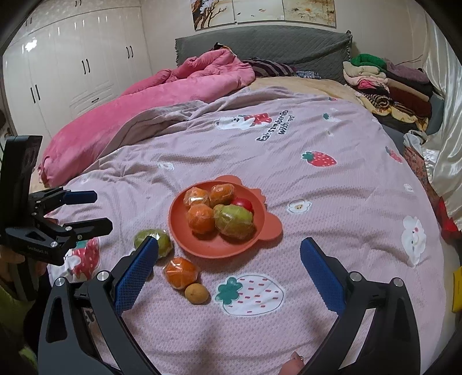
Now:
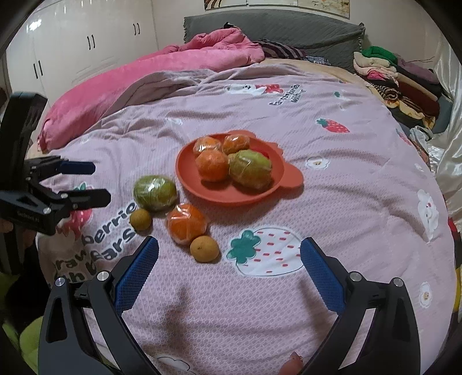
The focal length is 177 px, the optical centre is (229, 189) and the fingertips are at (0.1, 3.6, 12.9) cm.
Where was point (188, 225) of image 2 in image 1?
[181, 276]
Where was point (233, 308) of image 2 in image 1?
[219, 340]
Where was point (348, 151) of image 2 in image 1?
[331, 189]
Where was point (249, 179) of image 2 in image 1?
[232, 233]
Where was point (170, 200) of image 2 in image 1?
[166, 252]
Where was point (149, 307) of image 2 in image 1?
[155, 340]
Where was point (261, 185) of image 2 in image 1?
[243, 236]
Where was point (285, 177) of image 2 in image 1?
[265, 228]
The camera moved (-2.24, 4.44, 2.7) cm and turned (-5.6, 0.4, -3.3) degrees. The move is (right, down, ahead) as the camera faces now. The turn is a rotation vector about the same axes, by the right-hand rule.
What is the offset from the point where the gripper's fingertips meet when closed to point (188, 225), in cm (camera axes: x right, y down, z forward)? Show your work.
Match in image 1: (181, 276)
Lens distortion: too large to triangulate
Depth by eye: about 15.7 cm
Right of the camera = (x - centre x) * depth / focal length = (188 - 229) * 15.7 / 177 = -3.6 cm
Down from the camera = (y - centre y) * depth / focal length = (225 - 189) * 15.7 / 177 = 3.2 cm
Offset = (right, down, depth) - fingertips = (-3.6, 3.2, 15.7) - (0.1, 3.6, 12.9) = (-3.7, -0.4, 2.8) cm
Would the fingertips close on that exact spot? no
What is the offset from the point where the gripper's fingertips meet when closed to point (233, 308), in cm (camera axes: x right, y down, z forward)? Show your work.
Match in image 1: (219, 340)
Lens distortion: too large to triangulate
Depth by eye: about 11.9 cm
Right of the camera: about 0.4 cm
Down from the camera: about 9.5 cm
Offset = (right, down, depth) - fingertips = (0.4, 9.5, 11.9) - (0.1, 3.6, 12.9) = (0.3, 5.9, -1.0) cm
Would the fingertips close on that exact spot? no
